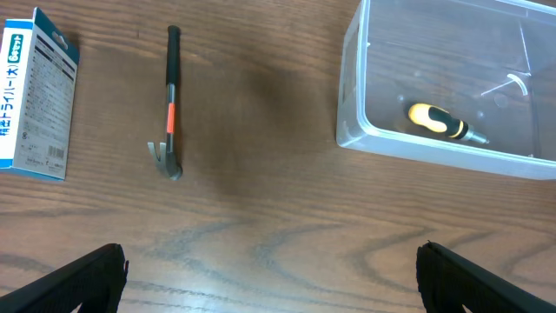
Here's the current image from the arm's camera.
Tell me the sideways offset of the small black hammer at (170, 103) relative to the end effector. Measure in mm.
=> Estimate: 119 millimeters to the left.
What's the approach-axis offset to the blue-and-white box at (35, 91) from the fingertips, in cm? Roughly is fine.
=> 18 centimeters along the approach axis.
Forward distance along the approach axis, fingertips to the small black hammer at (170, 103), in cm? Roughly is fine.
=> 23 centimeters or so.
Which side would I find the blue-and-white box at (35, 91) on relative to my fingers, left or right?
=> Hmm, left.
